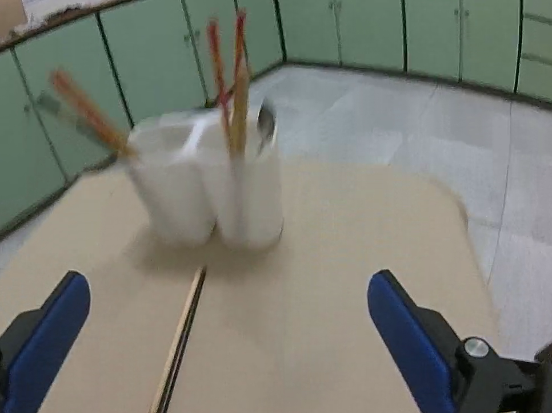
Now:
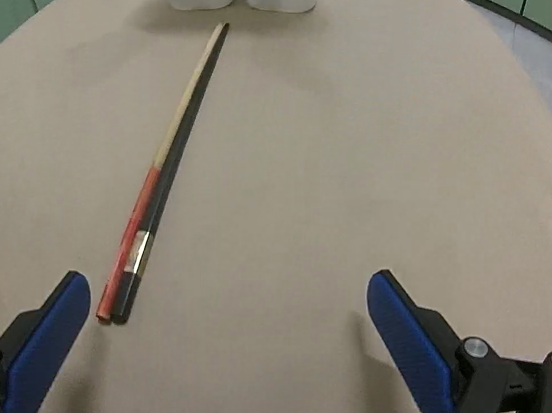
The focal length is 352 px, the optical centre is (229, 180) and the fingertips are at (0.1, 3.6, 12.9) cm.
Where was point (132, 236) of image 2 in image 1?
out of view
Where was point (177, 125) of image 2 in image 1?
[164, 382]
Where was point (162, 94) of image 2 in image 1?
[154, 349]
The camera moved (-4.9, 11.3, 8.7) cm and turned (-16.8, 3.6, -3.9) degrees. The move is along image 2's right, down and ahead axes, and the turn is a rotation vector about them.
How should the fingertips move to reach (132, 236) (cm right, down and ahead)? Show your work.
Match in image 1: out of view, so can't triangulate
Depth by eye ≈ 15.2 cm
Right of the camera ≈ -4.4 cm
Down from the camera ≈ 2.5 cm
From the fingertips = (right, down, depth) - fingertips = (-4.4, 2.5, 15.2) - (0.1, 3.6, 12.9) = (-4.5, -1.1, 2.3) cm
Is that point where the fingertips would close? no
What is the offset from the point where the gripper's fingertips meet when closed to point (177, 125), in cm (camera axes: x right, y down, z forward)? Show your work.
Match in image 1: (164, 382)
Lens distortion: too large to triangulate
Depth by eye ≈ 19.6 cm
Right of the camera = (x - centre x) · depth / focal length = (177 - 229) · 19.6 / 352 = -2.9 cm
Down from the camera = (y - centre y) · depth / focal length = (125 - 180) · 19.6 / 352 = -3.1 cm
From the fingertips = (right, down, depth) - fingertips = (-2.9, -3.1, 19.6) - (0.1, 3.6, 12.9) = (-3.0, -6.7, 6.7) cm
Is that point where the fingertips would close? no
